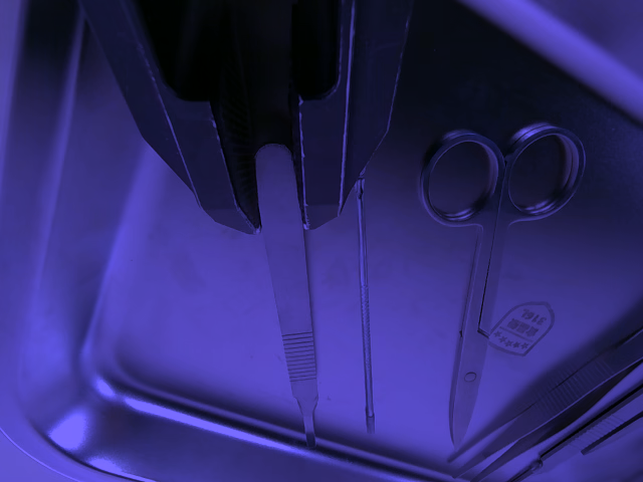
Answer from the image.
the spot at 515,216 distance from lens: 4.4 inches
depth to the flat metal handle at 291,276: 4.1 inches
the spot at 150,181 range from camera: 4.1 inches
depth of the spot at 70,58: 3.0 inches
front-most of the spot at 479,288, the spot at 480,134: the spot at 480,134
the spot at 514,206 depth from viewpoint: 4.4 inches
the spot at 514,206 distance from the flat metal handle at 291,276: 2.6 inches
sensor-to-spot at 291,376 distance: 4.9 inches
